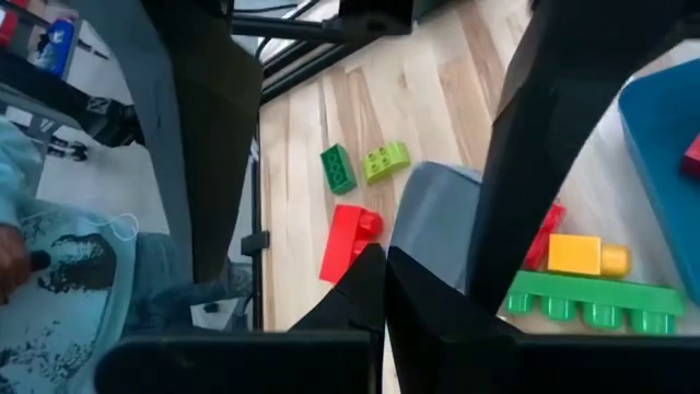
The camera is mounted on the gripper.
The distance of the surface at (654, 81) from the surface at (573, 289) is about 18 cm.
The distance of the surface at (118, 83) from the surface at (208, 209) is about 405 cm.
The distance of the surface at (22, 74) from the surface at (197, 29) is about 68 cm.
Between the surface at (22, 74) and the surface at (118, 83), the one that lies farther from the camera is the surface at (118, 83).
